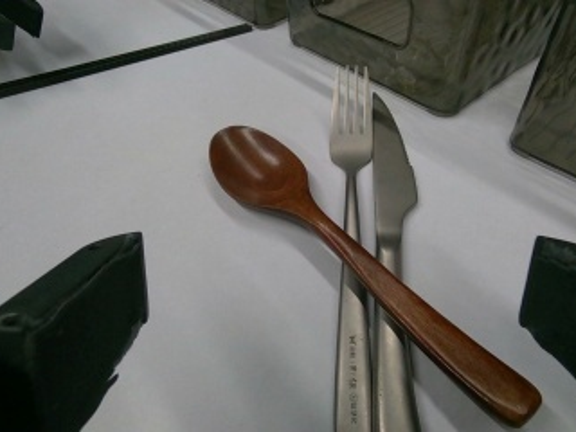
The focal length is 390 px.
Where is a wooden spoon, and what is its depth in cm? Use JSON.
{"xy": [260, 171], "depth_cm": 18.7}
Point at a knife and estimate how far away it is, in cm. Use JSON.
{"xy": [395, 411], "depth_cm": 12.7}
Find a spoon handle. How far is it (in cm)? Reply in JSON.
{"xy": [499, 387], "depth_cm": 11.5}
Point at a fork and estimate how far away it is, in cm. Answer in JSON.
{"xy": [350, 112], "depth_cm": 24.0}
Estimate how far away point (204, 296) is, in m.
0.167
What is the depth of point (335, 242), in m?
0.161
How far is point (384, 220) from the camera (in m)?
0.179
